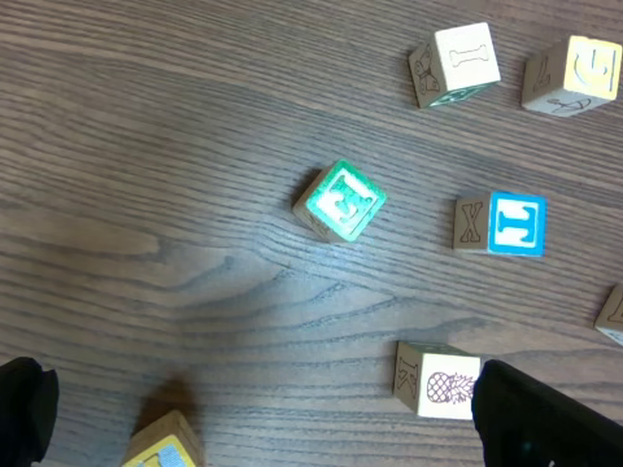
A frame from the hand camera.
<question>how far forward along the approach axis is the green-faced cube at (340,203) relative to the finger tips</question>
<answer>11.7 cm more.</answer>
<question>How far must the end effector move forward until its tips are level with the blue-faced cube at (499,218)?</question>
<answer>The blue-faced cube at (499,218): 12.2 cm.</answer>
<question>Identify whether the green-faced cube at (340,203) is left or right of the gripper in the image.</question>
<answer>Right, no doubt.</answer>
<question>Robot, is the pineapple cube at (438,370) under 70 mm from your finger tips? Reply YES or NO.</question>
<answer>NO</answer>
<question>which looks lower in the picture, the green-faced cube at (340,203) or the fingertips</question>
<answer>In the picture, the fingertips appear lower than the green-faced cube at (340,203).</answer>
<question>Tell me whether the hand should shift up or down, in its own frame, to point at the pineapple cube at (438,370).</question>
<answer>Shift down.</answer>
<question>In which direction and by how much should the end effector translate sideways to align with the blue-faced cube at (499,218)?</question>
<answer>Probably 12.5 cm right.</answer>
